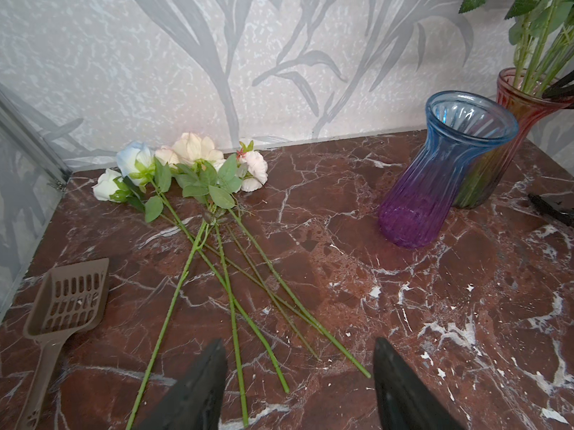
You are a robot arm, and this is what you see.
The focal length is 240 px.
Q: If the purple-blue vase at (471, 126) slid straight toward the gripper, which way would it move across this image, right or left?
A: Left.
Q: If a robot asked for the item further left, in the camera's view, chose wrongly, which did it take, the purple-blue vase at (471, 126) or the brown slotted scoop at (69, 303)?
A: The purple-blue vase.
Q: Suppose the brown slotted scoop at (69, 303) was accidentally set down in the green stem at (337, 344)'s spot. To return it, should it go left or right in this view?
A: Left.
